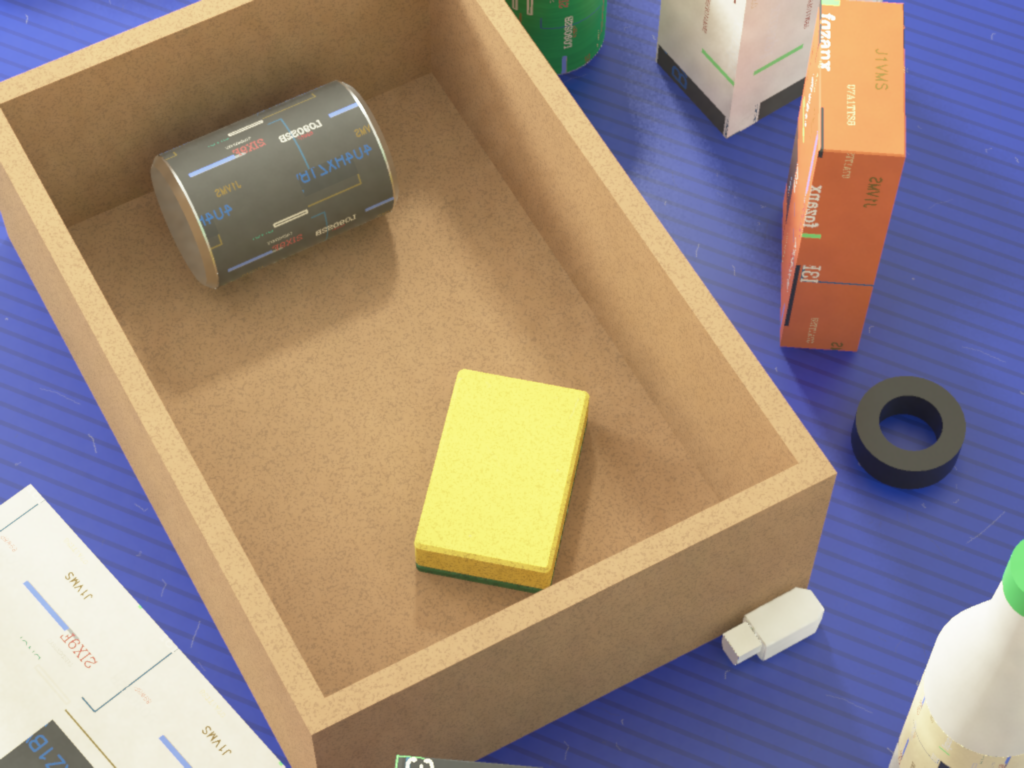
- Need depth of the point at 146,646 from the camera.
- Maybe 114.3cm.
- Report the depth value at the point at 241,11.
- 119.7cm or so.
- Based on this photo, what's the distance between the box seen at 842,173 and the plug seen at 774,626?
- About 21.6cm.
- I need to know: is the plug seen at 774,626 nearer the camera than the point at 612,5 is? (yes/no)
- yes
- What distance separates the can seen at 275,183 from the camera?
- Estimated at 119.7cm.
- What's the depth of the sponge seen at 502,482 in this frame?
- That's 115.7cm.
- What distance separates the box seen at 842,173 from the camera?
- Depth: 110.1cm.
